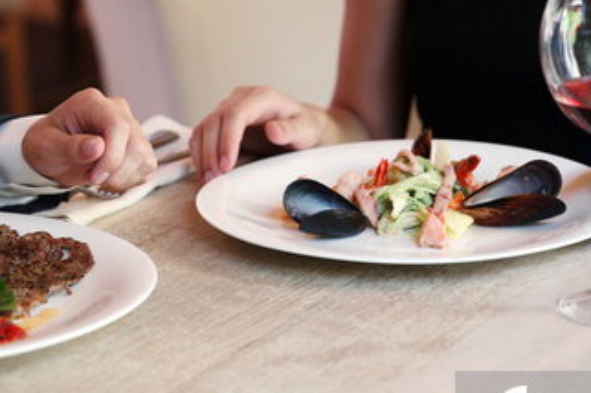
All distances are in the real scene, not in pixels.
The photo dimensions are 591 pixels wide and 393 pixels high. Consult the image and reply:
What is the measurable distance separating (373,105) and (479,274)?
0.79 metres

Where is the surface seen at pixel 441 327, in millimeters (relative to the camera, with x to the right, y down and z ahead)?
(106, 96, 1070)

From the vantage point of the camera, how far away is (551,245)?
118 cm

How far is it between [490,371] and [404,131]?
1037 millimetres

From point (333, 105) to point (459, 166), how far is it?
635 millimetres

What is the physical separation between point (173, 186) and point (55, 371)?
0.46 metres

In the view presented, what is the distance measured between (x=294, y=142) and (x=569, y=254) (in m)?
0.39

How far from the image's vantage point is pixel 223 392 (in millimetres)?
961

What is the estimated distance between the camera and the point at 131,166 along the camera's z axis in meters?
1.35

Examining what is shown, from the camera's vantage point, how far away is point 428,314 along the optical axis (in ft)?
3.60

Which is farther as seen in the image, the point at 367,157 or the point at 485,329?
the point at 367,157

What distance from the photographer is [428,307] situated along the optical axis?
111 cm

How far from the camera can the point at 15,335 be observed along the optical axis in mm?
1021

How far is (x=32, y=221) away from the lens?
1262mm

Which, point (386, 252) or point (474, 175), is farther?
point (474, 175)

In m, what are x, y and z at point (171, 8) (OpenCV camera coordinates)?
(-0.23, -0.36, 2.72)

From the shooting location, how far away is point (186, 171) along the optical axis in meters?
1.47

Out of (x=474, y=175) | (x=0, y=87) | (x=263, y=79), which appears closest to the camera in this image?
(x=474, y=175)

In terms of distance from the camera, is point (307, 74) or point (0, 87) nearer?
point (307, 74)

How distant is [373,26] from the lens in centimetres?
196

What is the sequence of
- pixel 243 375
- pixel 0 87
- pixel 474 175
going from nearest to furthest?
pixel 243 375, pixel 474 175, pixel 0 87

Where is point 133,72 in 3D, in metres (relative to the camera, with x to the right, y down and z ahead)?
(-0.34, -0.26, 2.97)

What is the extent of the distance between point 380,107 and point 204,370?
3.31 ft
